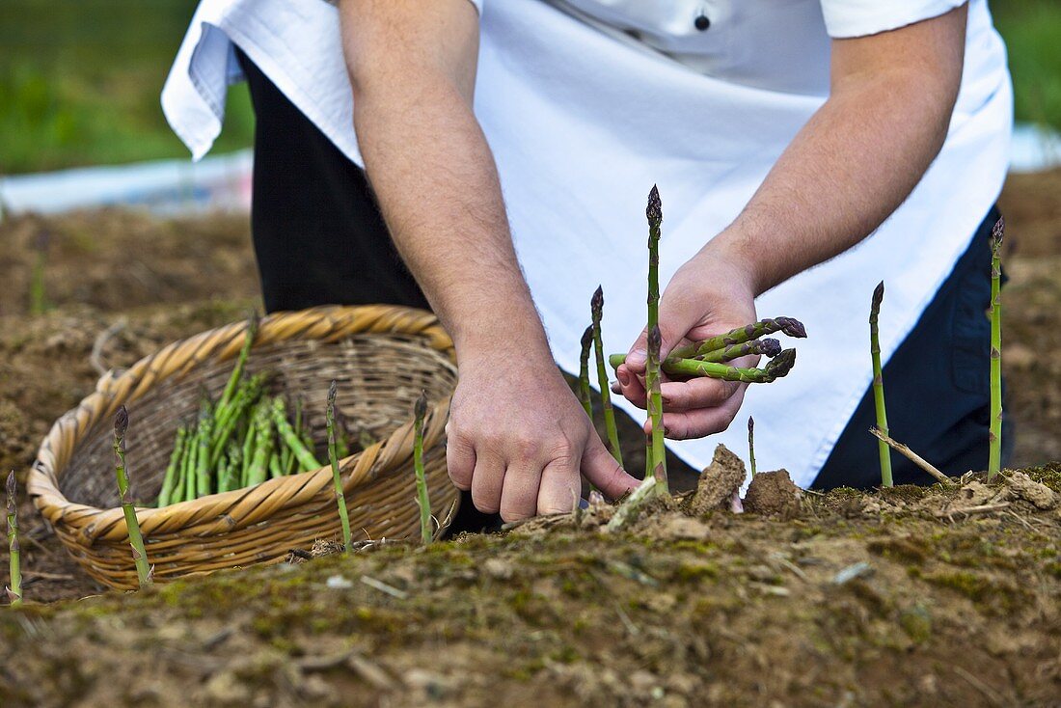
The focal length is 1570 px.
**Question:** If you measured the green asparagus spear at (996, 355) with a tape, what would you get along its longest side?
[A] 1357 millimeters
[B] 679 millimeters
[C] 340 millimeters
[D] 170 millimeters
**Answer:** D

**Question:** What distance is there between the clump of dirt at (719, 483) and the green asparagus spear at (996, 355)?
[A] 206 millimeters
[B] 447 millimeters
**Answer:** A

